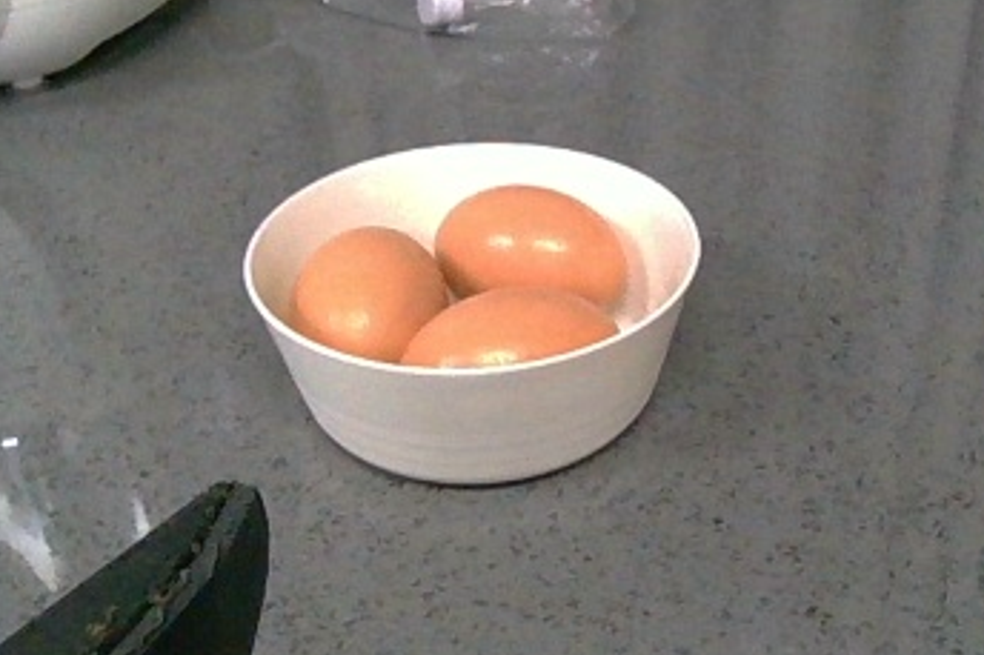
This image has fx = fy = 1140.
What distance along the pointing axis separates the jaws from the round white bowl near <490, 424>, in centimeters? ~13.5 centimeters
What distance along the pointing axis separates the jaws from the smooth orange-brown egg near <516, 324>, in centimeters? ~15.4 centimeters
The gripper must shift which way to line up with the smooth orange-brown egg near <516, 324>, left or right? Left
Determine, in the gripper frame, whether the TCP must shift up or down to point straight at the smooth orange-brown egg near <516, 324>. Down
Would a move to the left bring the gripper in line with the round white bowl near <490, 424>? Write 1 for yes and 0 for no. 1
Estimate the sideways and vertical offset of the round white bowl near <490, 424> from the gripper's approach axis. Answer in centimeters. 3.8 centimeters left and 9.5 centimeters down
